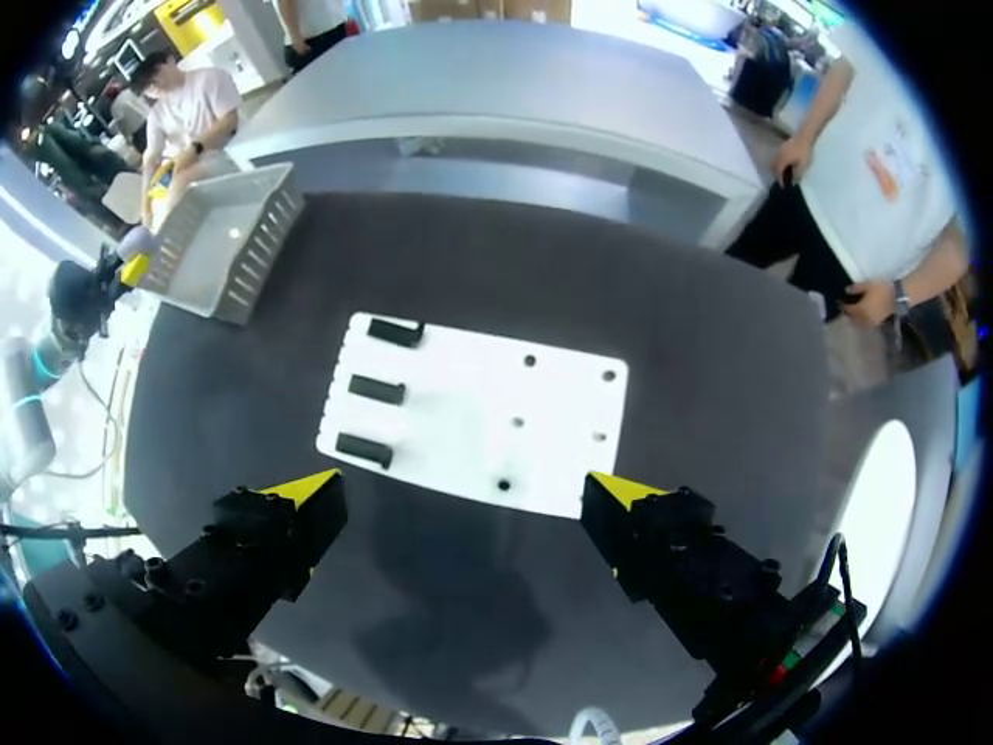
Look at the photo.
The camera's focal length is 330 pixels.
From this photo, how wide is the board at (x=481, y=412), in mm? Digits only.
159
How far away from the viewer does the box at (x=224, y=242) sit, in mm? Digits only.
418
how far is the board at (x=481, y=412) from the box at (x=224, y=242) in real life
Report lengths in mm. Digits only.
525
